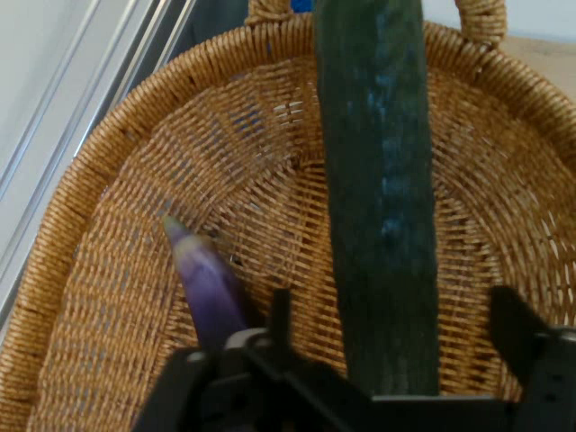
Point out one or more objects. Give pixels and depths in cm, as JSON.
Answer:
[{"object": "cucumber", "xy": [382, 198], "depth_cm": 18.3}, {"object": "small purple eggplant", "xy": [210, 287], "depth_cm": 28.3}, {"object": "basket", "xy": [99, 269], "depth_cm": 28.7}]

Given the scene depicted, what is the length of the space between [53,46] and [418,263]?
344mm

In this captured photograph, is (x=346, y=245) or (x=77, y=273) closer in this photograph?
(x=346, y=245)

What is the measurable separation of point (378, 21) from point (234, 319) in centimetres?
16.2

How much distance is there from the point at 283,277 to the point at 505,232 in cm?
11.8

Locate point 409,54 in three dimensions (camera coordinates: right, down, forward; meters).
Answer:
(0.040, -0.053, 0.181)

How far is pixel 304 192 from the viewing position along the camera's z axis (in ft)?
1.021

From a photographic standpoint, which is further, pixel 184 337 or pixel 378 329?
pixel 184 337

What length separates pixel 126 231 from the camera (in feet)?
0.964

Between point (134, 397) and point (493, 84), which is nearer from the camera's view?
point (493, 84)

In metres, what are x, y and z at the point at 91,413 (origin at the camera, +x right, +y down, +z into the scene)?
(-0.100, 0.101, 0.278)

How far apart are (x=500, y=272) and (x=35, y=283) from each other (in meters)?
0.227

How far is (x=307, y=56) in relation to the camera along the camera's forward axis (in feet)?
0.903

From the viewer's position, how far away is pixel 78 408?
0.276 meters

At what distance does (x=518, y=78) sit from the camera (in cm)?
23.3

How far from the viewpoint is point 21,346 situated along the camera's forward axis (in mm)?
258

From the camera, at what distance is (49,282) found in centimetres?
26.6

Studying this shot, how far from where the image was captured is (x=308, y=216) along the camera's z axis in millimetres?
308
